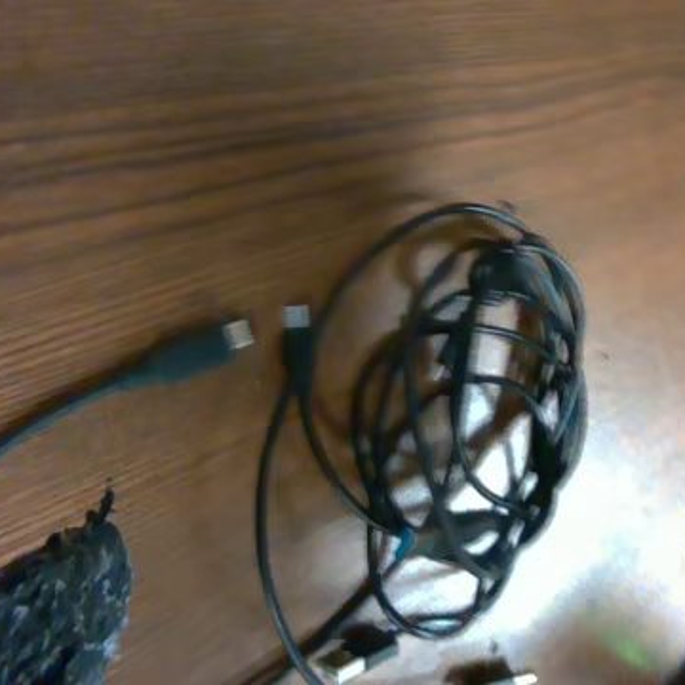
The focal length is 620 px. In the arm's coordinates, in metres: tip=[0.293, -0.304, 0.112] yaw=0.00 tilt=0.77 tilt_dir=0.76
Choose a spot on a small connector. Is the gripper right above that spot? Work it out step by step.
Small connector: at (368, 645)
Where the gripper would land: (210, 461)
Error right in the image ≈ 0.059 m
Error up in the image ≈ -0.073 m
Image right, in the arm's axes = (cos(yaw), sin(yaw)) = (cos(0.00), sin(0.00)) = (1.000, 0.000)
Image up, in the arm's axes = (-sin(yaw), cos(yaw)) = (0.000, 1.000)
Move = error right × image right + error up × image up = 0.059 × (1.000, 0.000) + (-0.073) × (0.000, 1.000) = (0.059, -0.073) m
New position = tip + move = (0.293, -0.304) + (0.059, -0.073) = (0.352, -0.377) m
Distance to move = √(0.059² + (-0.073)²) = 0.094 m
Lined up (within 0.02 m)? 0.094 ≥ 0.02, so no
